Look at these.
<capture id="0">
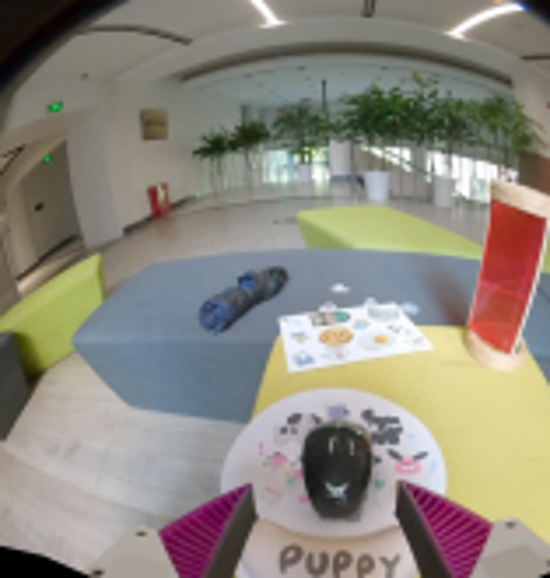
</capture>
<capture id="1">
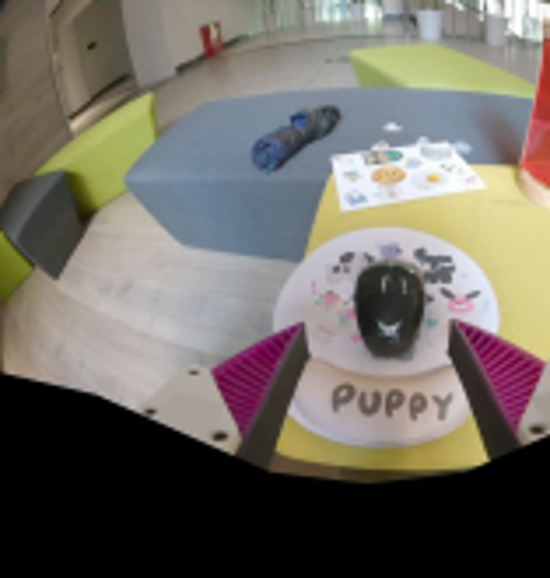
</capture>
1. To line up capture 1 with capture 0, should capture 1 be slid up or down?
down
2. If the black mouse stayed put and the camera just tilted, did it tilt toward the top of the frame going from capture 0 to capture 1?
no
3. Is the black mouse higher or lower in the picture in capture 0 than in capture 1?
lower
